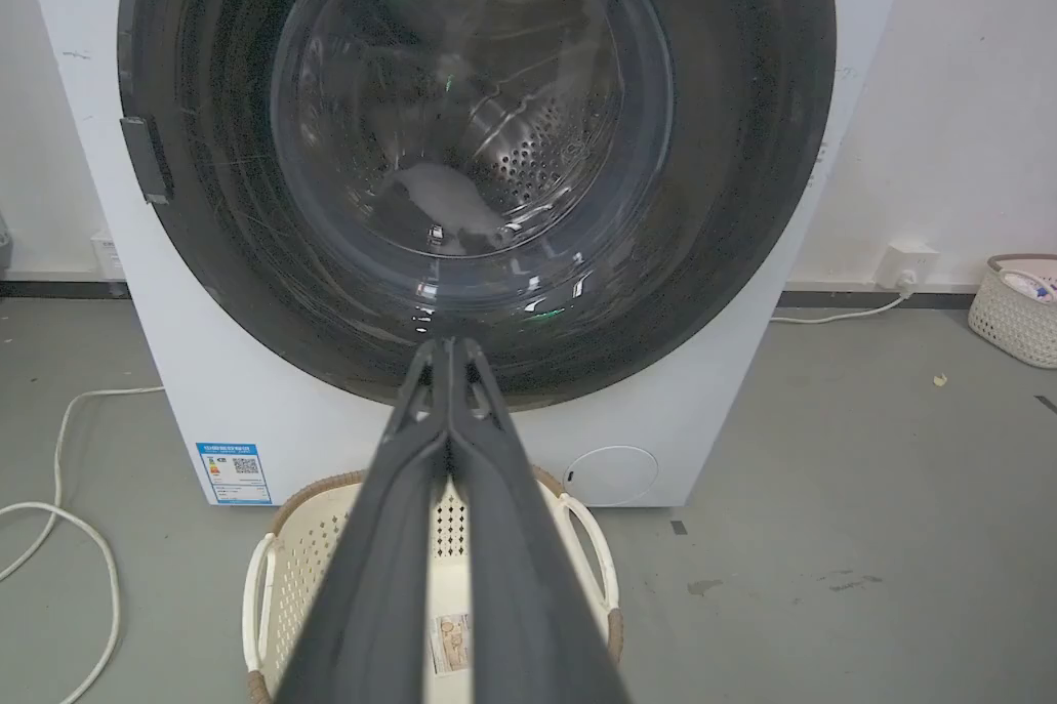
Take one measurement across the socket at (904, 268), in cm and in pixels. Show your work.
Actual size ≈ 10.7 cm
Opposite edges: (895, 289), (917, 243)
Size in pixels = √((917 - 895)² + (289 - 243)²) = 51 px
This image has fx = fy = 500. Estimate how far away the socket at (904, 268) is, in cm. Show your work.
Distance from the camera = focal length · actual size / size in pixels = 500 · 10.7 / 51 = 104.9 cm
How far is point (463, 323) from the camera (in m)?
0.465
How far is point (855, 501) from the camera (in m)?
0.695
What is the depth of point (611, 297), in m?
0.431
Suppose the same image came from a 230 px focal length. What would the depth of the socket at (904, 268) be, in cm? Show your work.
Distance from the camera = focal length · actual size / size in pixels = 230 · 10.7 / 51 = 48.3 cm
